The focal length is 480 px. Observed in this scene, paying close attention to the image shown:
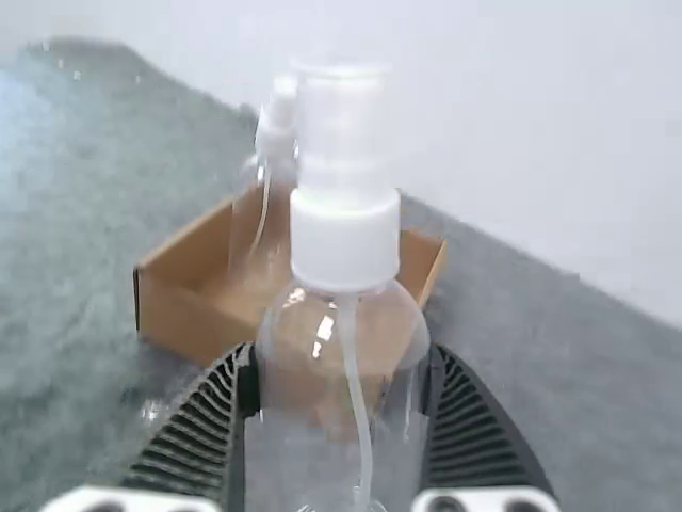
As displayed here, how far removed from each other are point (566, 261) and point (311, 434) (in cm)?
42.9

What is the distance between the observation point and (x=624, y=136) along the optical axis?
411 millimetres

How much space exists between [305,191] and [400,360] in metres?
0.049

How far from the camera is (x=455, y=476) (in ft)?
0.279

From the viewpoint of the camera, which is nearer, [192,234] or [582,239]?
[192,234]

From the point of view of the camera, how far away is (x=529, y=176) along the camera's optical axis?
1.542 ft

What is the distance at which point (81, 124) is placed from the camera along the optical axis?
496 mm

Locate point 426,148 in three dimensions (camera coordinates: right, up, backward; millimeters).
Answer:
(97, 113, -518)

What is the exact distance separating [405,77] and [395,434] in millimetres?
444

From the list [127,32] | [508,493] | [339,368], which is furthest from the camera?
[127,32]

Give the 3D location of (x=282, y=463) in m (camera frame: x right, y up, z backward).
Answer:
(-0.015, -0.057, -0.132)

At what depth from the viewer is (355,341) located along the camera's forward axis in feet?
0.379

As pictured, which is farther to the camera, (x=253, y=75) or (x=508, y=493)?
(x=253, y=75)

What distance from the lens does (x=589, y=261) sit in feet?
1.544

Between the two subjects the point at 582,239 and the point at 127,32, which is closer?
the point at 582,239

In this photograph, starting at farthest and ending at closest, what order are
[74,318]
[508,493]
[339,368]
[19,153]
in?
[19,153], [74,318], [339,368], [508,493]

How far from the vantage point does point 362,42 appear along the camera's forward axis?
0.509m

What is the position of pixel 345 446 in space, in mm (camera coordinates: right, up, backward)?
(2, -50, -127)

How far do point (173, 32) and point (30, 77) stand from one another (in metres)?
0.182

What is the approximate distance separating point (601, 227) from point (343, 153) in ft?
1.431

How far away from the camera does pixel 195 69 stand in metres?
0.633

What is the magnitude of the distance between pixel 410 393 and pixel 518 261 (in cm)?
39.5

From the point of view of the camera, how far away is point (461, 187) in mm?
511
